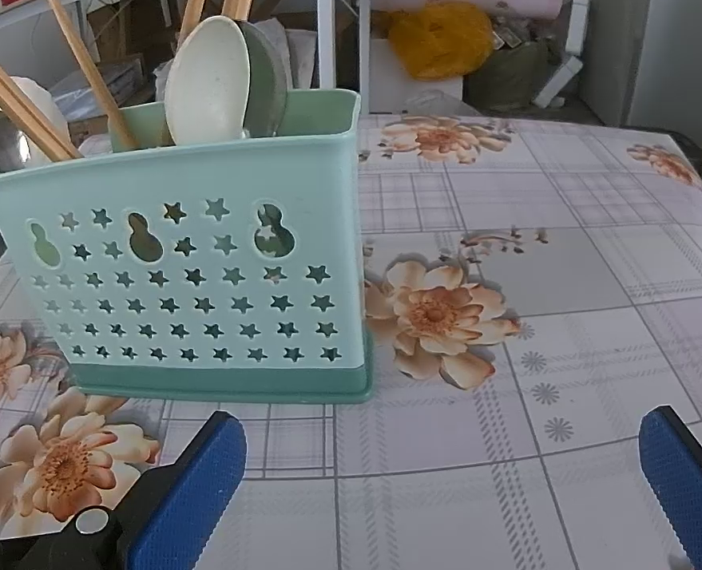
From the camera, how far is pixel x=184, y=488 (mm)? -> 83
Which is the far one, pixel x=152, y=37 or pixel x=671, y=249? -> pixel x=152, y=37
depth from camera for pixel x=425, y=529
Use mm. -> 195
Can you measure pixel x=425, y=529 to pixel x=441, y=565 (mm)? -> 19
